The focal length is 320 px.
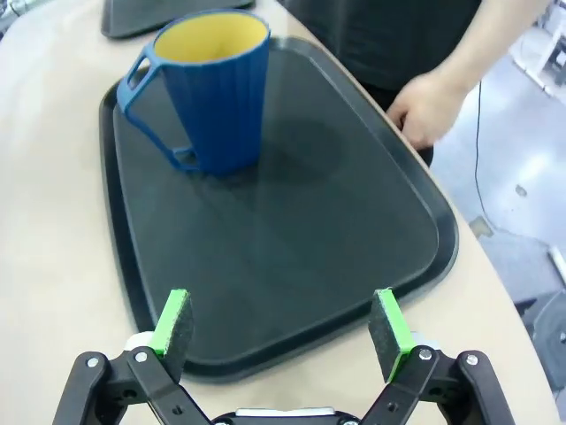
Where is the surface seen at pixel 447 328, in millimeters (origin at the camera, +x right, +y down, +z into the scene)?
(131, 88, 225)

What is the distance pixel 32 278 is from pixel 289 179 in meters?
0.26

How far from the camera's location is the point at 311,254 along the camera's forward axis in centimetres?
24.5

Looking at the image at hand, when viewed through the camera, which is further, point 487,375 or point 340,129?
point 340,129

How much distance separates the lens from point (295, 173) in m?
0.28

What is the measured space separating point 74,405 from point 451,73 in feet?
1.44

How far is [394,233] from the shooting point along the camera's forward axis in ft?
0.84

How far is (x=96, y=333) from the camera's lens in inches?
8.21

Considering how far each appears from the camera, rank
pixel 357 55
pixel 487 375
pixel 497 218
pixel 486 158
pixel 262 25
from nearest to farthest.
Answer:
pixel 487 375 < pixel 262 25 < pixel 357 55 < pixel 497 218 < pixel 486 158

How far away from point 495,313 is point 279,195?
220 millimetres

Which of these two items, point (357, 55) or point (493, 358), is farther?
point (357, 55)

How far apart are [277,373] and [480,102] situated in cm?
212.7

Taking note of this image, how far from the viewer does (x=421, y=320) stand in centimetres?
22.8

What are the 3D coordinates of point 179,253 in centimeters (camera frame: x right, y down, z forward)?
(-8.1, 2.7, 23.9)

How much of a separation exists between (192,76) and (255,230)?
12.6 centimetres

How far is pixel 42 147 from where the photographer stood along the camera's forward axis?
0.29 metres

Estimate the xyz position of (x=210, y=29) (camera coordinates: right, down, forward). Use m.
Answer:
(-0.056, -0.143, 0.209)

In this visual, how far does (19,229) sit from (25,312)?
89 millimetres

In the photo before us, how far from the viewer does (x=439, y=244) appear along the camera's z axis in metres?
0.25

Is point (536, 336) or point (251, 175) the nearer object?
point (251, 175)

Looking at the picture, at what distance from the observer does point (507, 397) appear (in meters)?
0.20

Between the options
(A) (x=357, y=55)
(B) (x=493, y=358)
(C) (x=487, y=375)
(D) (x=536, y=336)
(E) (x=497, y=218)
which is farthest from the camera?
(E) (x=497, y=218)

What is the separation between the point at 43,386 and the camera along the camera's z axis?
7.15 inches
